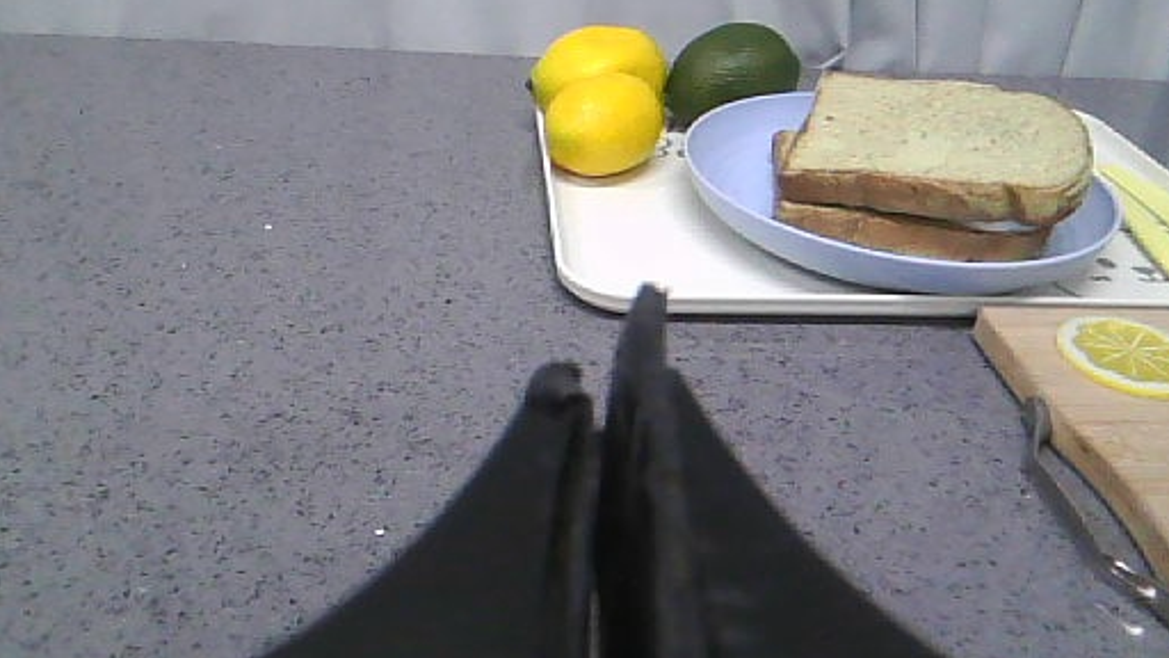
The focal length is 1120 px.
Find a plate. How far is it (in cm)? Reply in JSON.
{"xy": [727, 149], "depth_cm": 64.3}
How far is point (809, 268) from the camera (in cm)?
52.8
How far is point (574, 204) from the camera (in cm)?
59.8
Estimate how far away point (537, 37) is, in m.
0.819
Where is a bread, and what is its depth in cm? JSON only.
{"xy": [941, 149], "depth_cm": 55.8}
